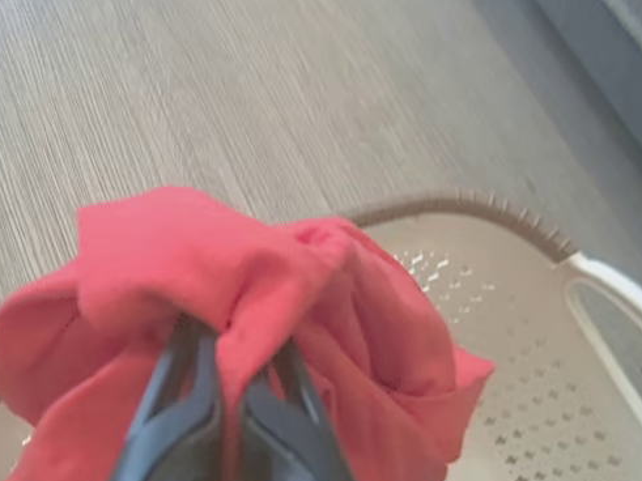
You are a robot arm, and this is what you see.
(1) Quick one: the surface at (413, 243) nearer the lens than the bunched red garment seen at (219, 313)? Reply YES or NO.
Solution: NO
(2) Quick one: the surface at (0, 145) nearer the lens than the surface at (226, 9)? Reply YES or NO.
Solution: YES
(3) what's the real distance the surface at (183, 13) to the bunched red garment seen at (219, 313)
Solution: around 47.4 centimeters
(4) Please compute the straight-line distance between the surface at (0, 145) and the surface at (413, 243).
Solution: around 31.7 centimeters
